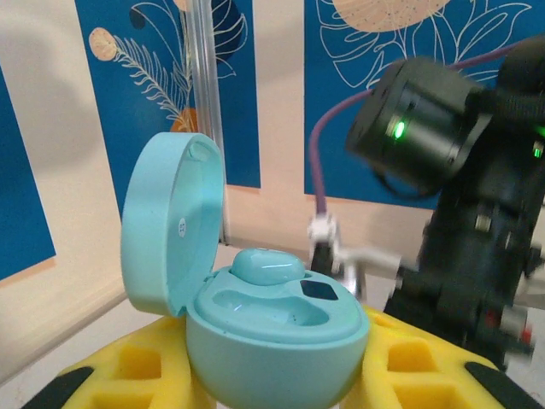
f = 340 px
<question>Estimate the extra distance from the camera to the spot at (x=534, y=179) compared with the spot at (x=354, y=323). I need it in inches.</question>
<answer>Just about 5.0 inches.</answer>
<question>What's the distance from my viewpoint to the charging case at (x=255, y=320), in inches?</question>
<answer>Approximately 2.3 inches.</answer>
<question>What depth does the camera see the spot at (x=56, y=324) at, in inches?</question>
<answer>I'd say 21.1 inches.</answer>
